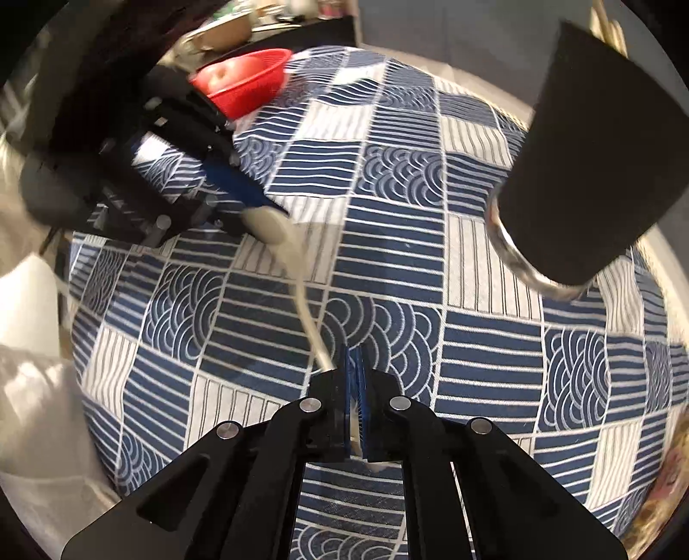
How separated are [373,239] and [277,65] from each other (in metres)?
0.250

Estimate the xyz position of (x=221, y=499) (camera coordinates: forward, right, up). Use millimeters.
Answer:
(43, -29, -51)

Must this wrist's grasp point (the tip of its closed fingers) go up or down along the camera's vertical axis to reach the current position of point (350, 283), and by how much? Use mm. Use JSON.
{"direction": "up", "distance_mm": 38}

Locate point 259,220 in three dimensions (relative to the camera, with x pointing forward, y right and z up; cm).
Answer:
(14.5, -4.8, 3.8)

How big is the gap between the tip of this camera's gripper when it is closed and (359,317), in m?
0.033

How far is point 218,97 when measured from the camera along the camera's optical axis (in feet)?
0.710

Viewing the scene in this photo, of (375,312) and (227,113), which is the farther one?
(227,113)

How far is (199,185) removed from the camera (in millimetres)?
220

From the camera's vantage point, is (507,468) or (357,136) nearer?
(507,468)

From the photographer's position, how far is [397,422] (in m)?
0.075

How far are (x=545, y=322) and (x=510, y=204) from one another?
3.25 inches

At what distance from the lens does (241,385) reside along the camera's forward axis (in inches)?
5.71

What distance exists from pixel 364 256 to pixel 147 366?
182mm

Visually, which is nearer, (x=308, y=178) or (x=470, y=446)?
(x=470, y=446)

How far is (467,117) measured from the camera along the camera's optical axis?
22.9 cm

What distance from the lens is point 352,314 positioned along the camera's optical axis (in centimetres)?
15.7

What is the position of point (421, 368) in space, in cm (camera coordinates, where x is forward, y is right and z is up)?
(14.0, 4.4, -4.6)

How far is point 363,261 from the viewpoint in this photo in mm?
170

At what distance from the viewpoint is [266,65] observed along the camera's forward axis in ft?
0.788

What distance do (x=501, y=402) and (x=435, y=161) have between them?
19.1 cm

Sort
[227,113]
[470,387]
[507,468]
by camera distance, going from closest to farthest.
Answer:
[507,468], [470,387], [227,113]

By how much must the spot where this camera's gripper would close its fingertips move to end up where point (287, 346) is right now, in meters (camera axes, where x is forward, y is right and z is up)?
(0.023, -0.034, 0.001)

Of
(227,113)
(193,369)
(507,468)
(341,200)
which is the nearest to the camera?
(507,468)

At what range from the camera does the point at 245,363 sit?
150 millimetres

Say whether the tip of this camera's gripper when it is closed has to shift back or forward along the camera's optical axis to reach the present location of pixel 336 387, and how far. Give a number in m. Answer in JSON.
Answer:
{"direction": "back", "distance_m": 0.038}

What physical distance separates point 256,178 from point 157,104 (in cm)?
12.6

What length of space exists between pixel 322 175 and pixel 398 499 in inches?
9.23
